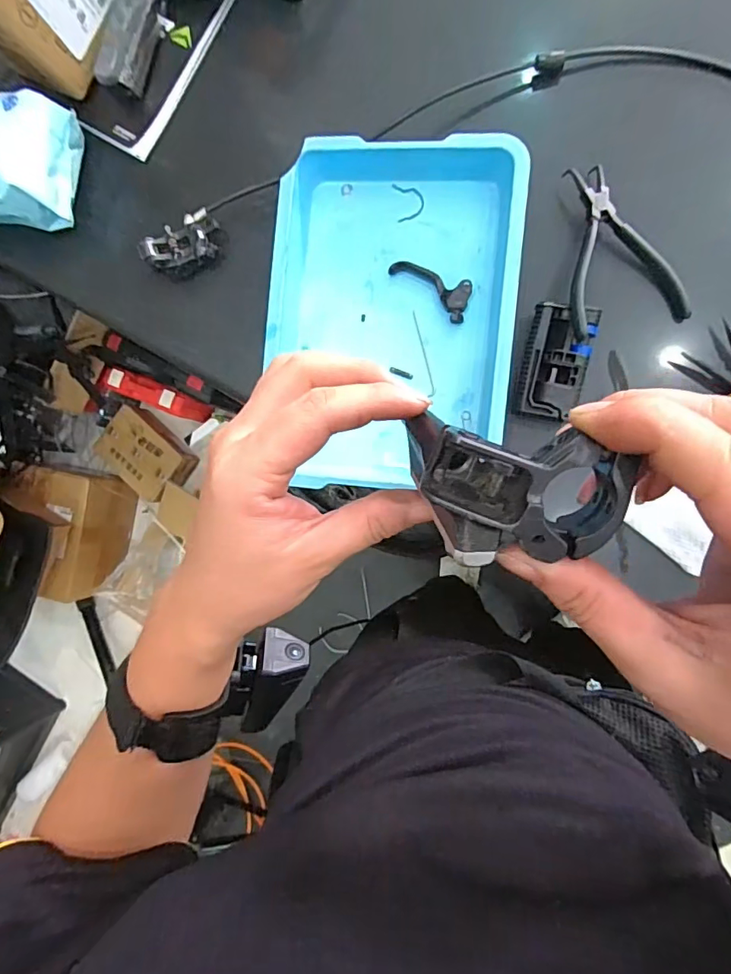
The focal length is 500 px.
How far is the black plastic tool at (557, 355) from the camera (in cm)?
43.9
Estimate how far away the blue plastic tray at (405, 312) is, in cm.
46.4
